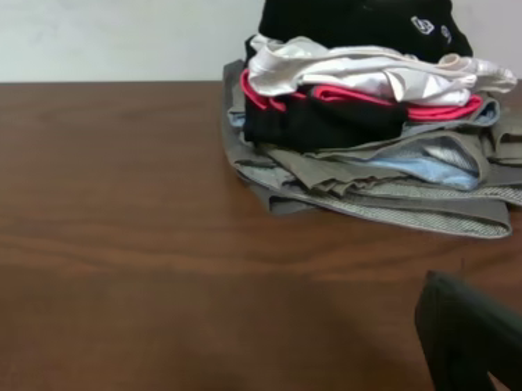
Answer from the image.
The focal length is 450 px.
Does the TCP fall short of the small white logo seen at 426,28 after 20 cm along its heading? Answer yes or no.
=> yes
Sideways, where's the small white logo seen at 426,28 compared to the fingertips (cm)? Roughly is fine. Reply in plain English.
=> 22 cm right or so.
